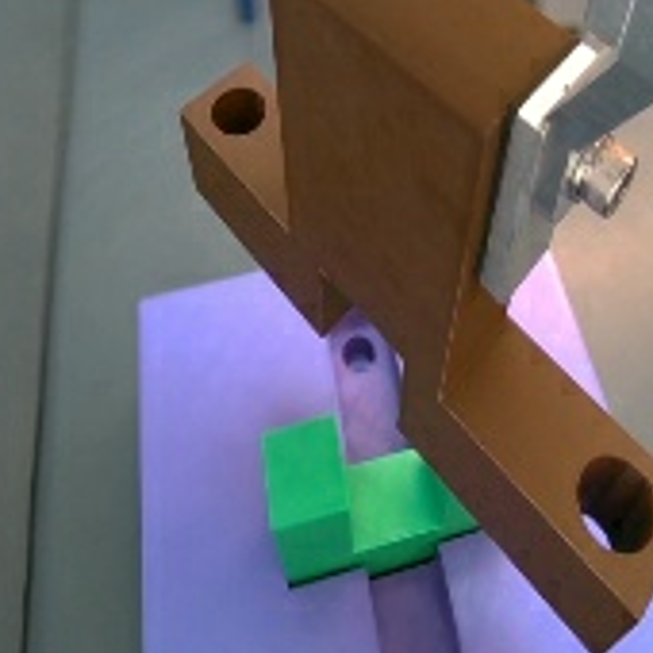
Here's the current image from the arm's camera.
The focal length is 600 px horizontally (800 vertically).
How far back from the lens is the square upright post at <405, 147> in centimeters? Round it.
about 13 cm
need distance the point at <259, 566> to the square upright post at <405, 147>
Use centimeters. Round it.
about 19 cm
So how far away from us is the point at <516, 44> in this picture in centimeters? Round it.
about 12 cm
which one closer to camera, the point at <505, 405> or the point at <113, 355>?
the point at <505, 405>
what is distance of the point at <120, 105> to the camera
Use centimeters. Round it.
about 48 cm
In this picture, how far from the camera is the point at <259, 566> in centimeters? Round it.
about 28 cm
